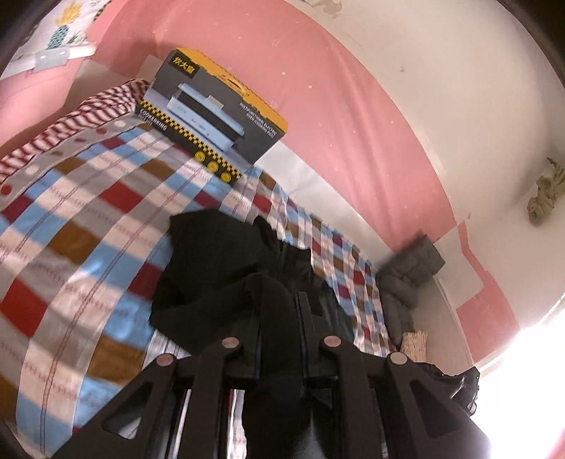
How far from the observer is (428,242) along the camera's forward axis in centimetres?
101.5

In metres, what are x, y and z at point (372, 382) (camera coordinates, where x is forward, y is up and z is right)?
(0.063, -0.053, 0.035)

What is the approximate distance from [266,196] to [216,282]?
0.47 m

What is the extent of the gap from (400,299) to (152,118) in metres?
1.48

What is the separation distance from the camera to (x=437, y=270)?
1.14m

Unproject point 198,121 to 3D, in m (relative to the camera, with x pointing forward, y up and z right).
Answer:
(0.509, 0.338, -0.226)

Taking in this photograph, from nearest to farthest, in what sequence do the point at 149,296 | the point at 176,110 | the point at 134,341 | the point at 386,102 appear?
the point at 134,341 → the point at 149,296 → the point at 176,110 → the point at 386,102

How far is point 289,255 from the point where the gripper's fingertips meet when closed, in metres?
0.46

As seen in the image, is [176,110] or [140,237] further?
[176,110]

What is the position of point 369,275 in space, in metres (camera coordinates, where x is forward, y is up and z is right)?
(1.123, -0.188, 0.501)

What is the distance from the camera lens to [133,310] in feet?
0.83

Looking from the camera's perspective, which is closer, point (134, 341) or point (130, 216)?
point (134, 341)

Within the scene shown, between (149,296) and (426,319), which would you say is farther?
(426,319)

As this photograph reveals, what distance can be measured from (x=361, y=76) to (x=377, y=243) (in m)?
0.83

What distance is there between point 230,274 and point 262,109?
45.0cm

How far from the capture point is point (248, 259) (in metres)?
0.45

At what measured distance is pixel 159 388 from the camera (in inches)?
1.95

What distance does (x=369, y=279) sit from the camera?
3.632ft

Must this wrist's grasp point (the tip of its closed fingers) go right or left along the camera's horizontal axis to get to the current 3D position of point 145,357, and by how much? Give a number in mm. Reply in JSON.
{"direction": "left", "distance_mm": 183}

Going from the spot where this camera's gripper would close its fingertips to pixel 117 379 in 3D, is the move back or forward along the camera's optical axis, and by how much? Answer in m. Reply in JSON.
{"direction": "forward", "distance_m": 0.041}

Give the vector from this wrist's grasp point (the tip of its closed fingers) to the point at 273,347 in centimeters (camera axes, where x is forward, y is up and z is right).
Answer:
(-4.9, -0.9, -0.2)

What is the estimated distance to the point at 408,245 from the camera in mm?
1099

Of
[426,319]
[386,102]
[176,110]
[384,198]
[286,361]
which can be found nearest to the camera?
[286,361]

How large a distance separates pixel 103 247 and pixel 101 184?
0.14m

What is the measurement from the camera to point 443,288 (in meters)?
1.14

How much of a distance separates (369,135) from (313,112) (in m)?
0.24

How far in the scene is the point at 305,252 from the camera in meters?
0.62
